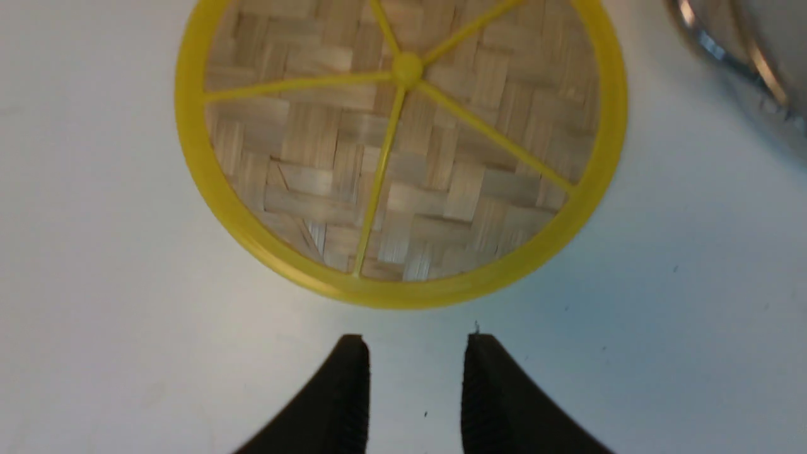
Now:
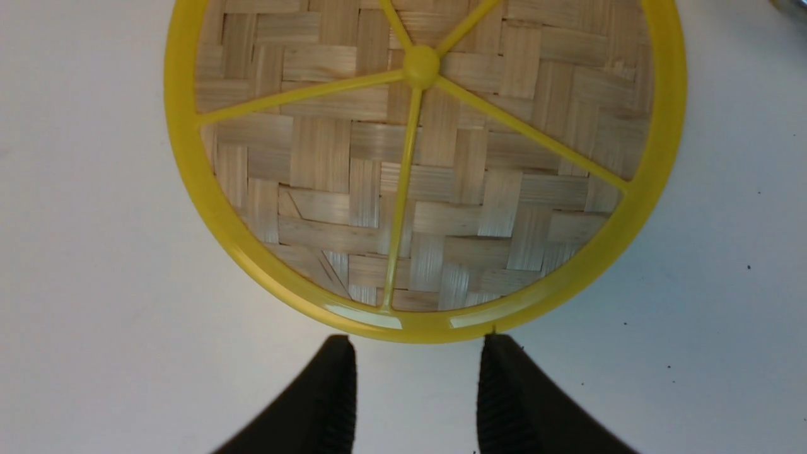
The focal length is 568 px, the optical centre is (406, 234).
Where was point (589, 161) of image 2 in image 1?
[541, 165]
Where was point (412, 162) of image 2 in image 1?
[391, 150]
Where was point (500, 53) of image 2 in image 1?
[473, 66]
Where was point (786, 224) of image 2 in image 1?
[704, 239]
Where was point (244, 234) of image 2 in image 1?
[235, 201]
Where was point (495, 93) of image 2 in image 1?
[467, 100]
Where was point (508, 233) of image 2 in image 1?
[469, 218]
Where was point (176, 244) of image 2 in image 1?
[169, 209]
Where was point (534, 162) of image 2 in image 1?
[495, 160]
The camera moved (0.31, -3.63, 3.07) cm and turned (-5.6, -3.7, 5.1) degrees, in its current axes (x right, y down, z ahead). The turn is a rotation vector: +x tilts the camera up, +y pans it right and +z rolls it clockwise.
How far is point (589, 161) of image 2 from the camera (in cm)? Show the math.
In image 1: (541, 165)
Lens distortion: small
Without the rotation = (541, 165) rotated by (5.6, 3.7, -5.1) degrees = (574, 92)
Shift in y = 92 - 161 = -69 px
Pixels from centre = 92 - 234 = -142 px
Depth = (focal length · move down - pixels from centre · move ahead) / shift = (568 · (-3.63) - (-142) · 3.07) / (-69) = (-2061.84 - (-435.94)) / (-69) = -1625.9 / (-69) = 23.6 cm
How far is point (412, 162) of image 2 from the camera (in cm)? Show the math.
In image 1: (391, 150)
Lens distortion: small
Without the rotation = (391, 150) rotated by (5.6, 3.7, -5.1) degrees = (418, 92)
Shift in y = 92 - 162 = -70 px
Pixels from centre = 92 - 234 = -142 px
Depth = (focal length · move down - pixels from centre · move ahead) / shift = (568 · (-3.63) - (-142) · 3.07) / (-70) = (-2061.84 - (-435.94)) / (-70) = -1625.9 / (-70) = 23.2 cm
